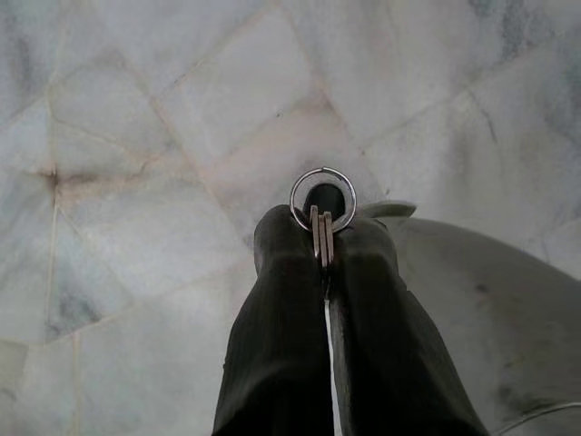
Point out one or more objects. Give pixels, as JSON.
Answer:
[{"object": "key ring", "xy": [322, 196]}]

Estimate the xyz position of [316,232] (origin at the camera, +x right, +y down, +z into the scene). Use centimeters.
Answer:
(0.6, 0.3, 8.5)

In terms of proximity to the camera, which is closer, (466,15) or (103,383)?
(466,15)

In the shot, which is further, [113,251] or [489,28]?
[113,251]

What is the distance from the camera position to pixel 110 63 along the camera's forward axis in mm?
631

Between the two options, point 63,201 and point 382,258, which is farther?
point 63,201

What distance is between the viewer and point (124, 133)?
64.7 cm

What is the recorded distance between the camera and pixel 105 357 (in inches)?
28.07

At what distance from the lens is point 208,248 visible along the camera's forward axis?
0.663m

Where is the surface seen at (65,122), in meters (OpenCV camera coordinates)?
(-0.403, -0.174, 0.652)

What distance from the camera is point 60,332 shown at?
0.714 metres

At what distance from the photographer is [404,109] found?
1.965 feet

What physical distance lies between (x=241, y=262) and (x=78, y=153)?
35.7 centimetres

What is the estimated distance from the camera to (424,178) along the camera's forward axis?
0.611 meters

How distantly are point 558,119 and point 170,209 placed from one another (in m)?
0.679

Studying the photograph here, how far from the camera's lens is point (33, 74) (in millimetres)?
646

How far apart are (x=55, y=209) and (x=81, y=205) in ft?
0.170

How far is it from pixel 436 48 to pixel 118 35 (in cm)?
53.9
